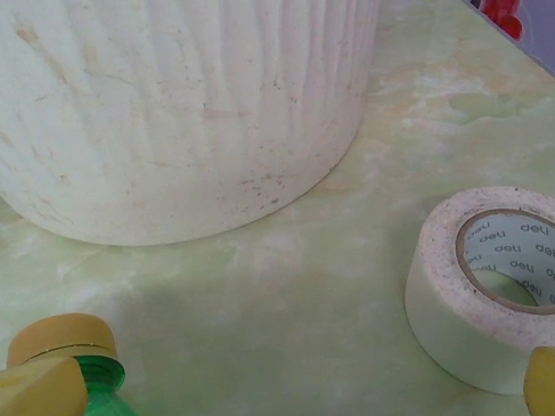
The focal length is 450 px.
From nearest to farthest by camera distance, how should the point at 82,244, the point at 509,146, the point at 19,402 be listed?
1. the point at 19,402
2. the point at 82,244
3. the point at 509,146

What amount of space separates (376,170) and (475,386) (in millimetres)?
112

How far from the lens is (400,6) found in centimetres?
34.4

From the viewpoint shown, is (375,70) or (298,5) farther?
(375,70)

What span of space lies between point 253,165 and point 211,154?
2.1cm

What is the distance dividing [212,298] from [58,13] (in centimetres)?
11.6

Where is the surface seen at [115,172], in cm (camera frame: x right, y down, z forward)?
(-6.0, -1.3, 16.6)

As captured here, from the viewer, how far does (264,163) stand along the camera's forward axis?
0.601ft

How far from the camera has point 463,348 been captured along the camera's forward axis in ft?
0.467

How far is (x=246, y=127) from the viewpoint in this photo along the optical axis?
16.4 cm

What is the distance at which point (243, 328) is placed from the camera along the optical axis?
0.174 m

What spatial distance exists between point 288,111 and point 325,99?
20 mm

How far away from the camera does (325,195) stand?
217 mm

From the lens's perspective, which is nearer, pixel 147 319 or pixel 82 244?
pixel 147 319

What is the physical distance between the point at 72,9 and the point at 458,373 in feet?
0.537

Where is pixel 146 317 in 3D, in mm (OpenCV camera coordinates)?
(-53, 44, 181)

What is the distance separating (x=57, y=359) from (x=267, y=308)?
0.099 metres

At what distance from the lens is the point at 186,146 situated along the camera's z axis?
0.160m

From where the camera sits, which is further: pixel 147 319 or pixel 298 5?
pixel 147 319

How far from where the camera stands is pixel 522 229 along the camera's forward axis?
0.512 ft

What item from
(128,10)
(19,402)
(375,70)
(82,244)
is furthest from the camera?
(375,70)

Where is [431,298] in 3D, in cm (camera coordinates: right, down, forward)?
(5.1, 3.0, 14.5)

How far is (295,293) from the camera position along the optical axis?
0.600 feet
